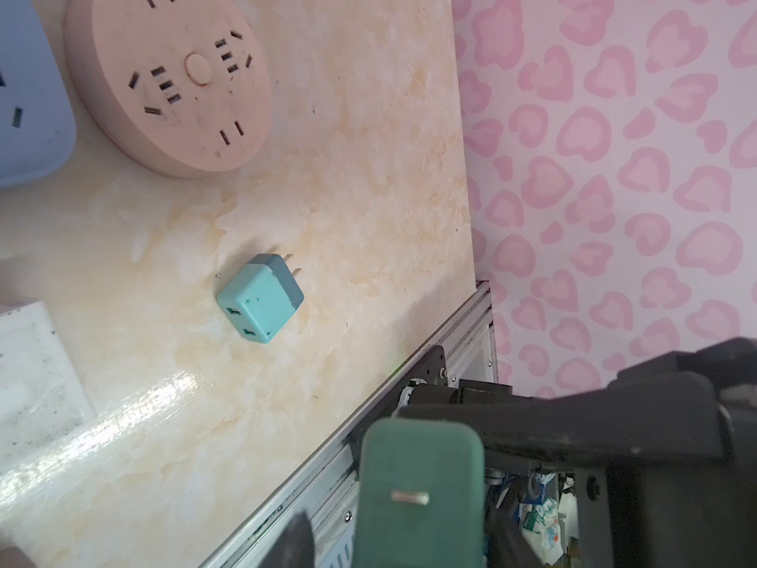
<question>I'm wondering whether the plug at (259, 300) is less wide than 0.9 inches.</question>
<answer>nope</answer>
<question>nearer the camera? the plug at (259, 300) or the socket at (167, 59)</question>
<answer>That would be the socket.</answer>
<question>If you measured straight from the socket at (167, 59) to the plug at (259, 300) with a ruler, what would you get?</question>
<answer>13.2 centimetres</answer>
